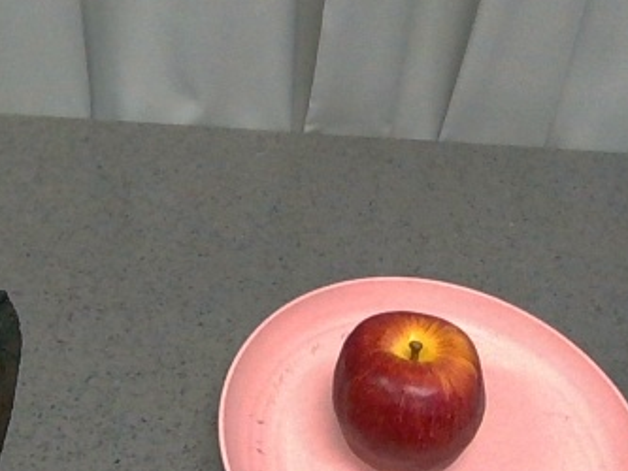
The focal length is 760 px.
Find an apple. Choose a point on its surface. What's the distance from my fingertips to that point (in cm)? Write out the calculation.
Where the fingertips would meet: pixel (331, 315), depth: about 10.2 cm
Apple: pixel (410, 398), depth: about 35.5 cm
Forward = object depth - fingertip depth = 35.5 - 10.2 = 25.3 cm
Right of the fingertips: about 6.3 cm
Down from the fingertips: about 8.5 cm
Distance = sqrt(forward^2 + right^2 + down^2) = sqrt(25.3^2 + 6.3^2 + 8.5^2) = 27.4 cm
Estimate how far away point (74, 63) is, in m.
0.679
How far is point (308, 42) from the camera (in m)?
0.668
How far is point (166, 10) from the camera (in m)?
0.652
